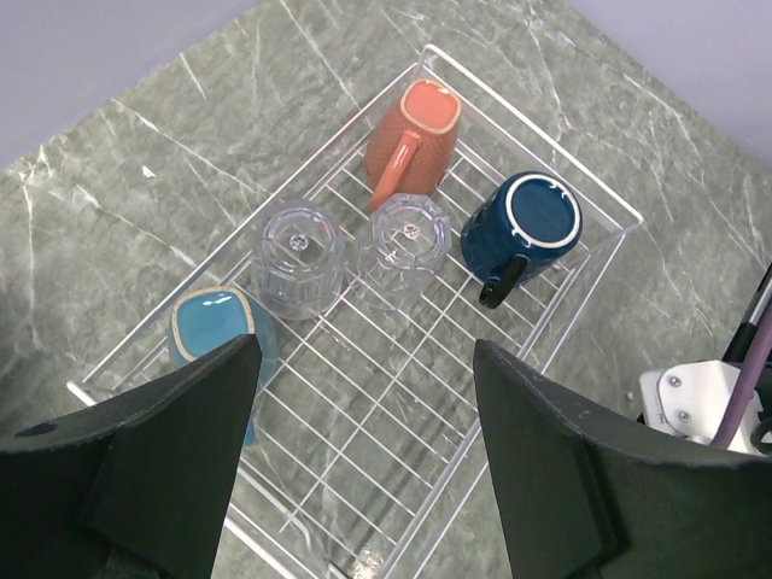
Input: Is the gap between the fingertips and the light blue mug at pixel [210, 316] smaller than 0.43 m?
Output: Yes.
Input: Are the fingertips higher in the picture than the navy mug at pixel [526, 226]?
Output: No.
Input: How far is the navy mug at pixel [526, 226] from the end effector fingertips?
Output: 29.0 cm, roughly.
